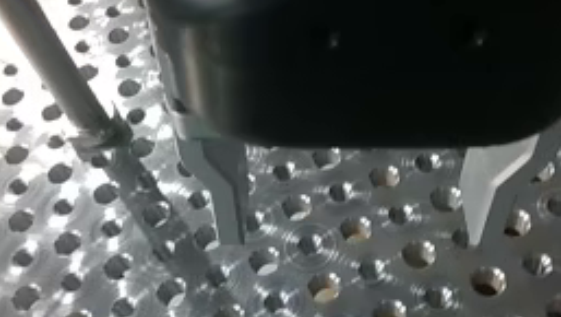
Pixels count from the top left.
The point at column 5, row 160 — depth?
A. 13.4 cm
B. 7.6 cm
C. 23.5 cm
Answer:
C
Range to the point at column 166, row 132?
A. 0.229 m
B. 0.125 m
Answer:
A
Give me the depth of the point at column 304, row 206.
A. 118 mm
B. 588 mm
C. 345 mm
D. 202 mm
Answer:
D
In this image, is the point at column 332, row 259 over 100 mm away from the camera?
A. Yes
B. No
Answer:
A
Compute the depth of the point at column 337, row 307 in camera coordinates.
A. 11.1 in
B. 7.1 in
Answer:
B
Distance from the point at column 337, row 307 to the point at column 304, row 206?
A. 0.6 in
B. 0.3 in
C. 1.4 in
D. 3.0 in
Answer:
C
